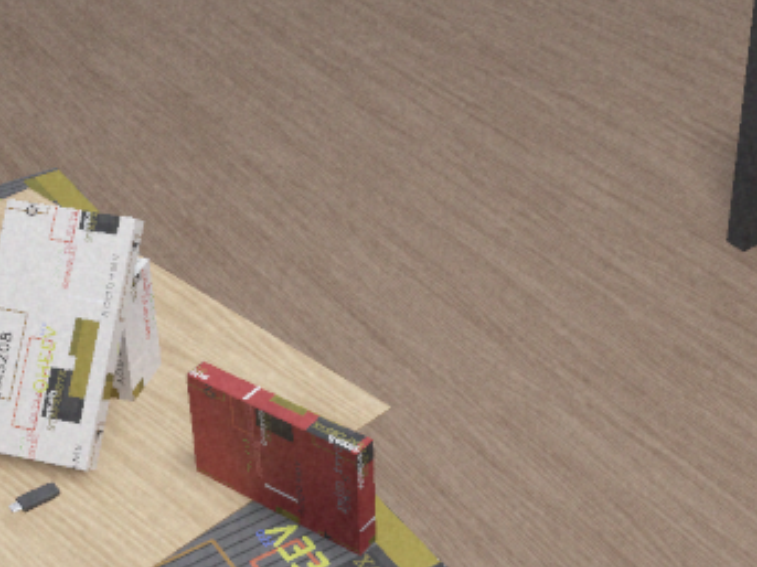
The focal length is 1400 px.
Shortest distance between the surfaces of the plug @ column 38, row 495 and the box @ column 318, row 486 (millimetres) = 99
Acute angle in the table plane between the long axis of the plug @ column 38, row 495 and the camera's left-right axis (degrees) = 37
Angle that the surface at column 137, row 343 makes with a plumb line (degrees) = 0
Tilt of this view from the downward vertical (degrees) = 56
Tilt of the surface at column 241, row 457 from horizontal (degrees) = 90
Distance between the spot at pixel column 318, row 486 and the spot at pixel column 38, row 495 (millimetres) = 213
